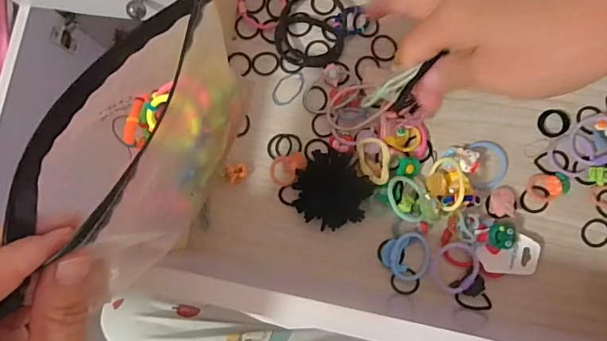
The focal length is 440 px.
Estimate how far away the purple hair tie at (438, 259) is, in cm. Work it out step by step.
Opposite edges: (453, 242), (453, 294)
Actual size ≈ 3.8 cm
Size in pixels = 294 - 242 = 52 px
Depth = focal length * actual size / size in pixels = 440 * 3.8 / 52 = 32.2 cm
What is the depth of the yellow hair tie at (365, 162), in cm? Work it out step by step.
Opposite edges: (375, 137), (375, 184)
Actual size ≈ 3.4 cm
Size in pixels = 184 - 137 = 47 px
Depth = focal length * actual size / size in pixels = 440 * 3.4 / 47 = 31.8 cm
